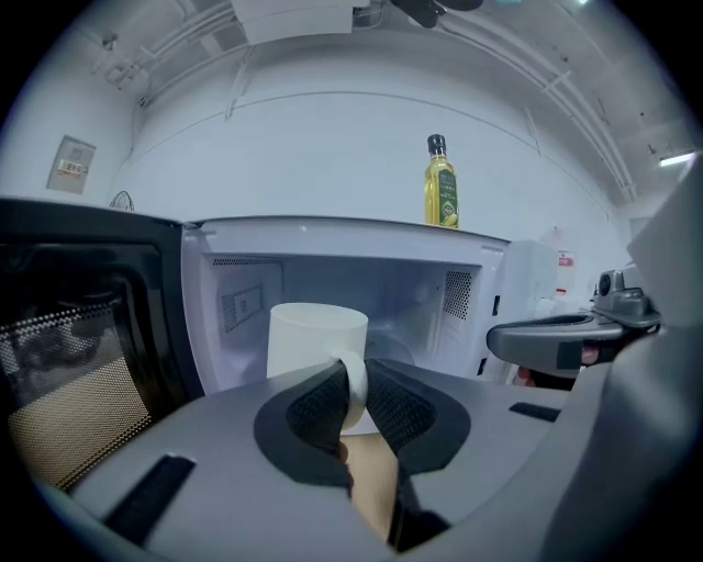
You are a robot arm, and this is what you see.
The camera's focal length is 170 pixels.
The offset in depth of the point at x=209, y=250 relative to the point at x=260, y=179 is -482 mm.
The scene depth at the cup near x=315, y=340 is 105 mm.
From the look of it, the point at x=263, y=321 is 313 mm from the camera.
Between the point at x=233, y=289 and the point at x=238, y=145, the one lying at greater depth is the point at x=238, y=145.
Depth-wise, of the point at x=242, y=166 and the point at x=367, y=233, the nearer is the point at x=367, y=233.
